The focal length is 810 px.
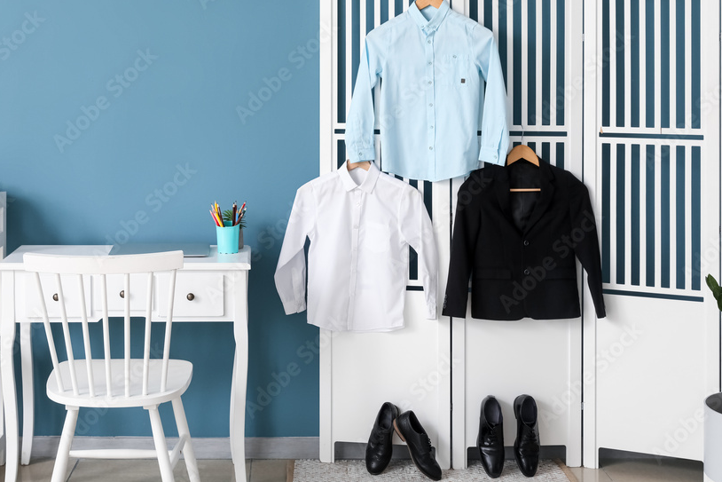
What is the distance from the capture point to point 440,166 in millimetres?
2971

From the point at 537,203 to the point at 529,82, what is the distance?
0.46m

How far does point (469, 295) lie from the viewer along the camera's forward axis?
3.08 metres

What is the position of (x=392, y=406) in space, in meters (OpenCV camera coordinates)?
(0.12, 0.62, 3.04)

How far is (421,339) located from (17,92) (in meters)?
1.77

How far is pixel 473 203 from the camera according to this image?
299 centimetres

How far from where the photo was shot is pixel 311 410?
3.17 meters

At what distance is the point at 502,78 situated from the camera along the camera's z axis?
2906 millimetres

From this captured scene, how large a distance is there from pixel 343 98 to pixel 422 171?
1.36 ft

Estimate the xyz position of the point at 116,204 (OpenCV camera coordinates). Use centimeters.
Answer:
(-93, -14, 305)

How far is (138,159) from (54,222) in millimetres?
401

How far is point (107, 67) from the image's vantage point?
3.00 meters

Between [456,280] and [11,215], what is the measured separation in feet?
5.53

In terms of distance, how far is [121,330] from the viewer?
310 cm

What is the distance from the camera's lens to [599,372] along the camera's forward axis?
303 cm

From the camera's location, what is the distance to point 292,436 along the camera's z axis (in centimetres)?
317

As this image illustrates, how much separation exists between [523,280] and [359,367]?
0.69 metres

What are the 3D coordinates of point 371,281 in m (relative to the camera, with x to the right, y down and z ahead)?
(0.04, 0.15, 3.02)
